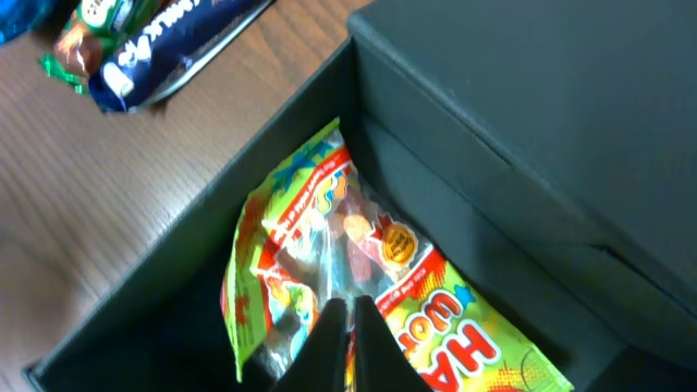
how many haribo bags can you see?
just one
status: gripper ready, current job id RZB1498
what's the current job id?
RZB1498
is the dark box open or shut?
the box is open.
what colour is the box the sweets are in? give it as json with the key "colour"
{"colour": "black"}
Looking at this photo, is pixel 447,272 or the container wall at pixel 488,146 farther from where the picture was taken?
Pixel 447,272, by depth.
